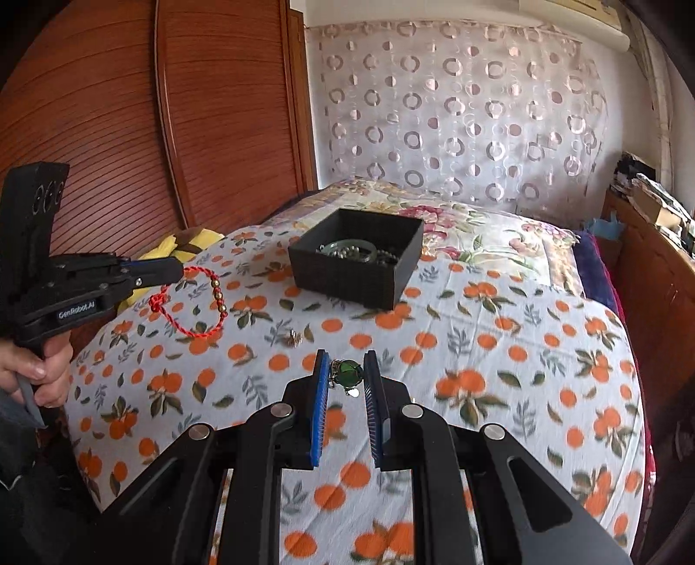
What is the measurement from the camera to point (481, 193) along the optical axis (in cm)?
176.8

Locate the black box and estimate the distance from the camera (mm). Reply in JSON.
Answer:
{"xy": [356, 265], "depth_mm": 262}

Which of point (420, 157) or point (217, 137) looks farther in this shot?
point (420, 157)

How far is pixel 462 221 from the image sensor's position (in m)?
1.073

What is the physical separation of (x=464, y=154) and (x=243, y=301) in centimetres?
197.2

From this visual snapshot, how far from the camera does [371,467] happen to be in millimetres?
157

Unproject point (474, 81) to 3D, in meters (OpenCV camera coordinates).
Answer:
(0.899, -1.482, 1.268)

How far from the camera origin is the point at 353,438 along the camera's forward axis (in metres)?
0.177

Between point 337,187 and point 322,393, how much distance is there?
1442 millimetres

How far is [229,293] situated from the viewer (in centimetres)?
33.0

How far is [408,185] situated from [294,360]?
2.088 meters

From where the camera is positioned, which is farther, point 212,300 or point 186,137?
point 186,137

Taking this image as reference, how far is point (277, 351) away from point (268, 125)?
3.883 ft

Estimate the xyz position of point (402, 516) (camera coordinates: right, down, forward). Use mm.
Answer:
(37, 144, 125)

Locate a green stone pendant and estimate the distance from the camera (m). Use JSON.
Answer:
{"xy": [347, 375], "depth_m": 0.112}

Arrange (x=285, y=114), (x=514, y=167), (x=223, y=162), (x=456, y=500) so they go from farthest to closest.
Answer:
(x=514, y=167) → (x=285, y=114) → (x=223, y=162) → (x=456, y=500)

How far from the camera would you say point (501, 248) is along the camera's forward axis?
888mm

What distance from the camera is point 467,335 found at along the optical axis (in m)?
0.243

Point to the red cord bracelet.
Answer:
[195, 304]

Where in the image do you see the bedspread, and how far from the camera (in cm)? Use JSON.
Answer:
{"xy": [499, 347], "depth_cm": 22.5}

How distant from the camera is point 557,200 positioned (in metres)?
1.438
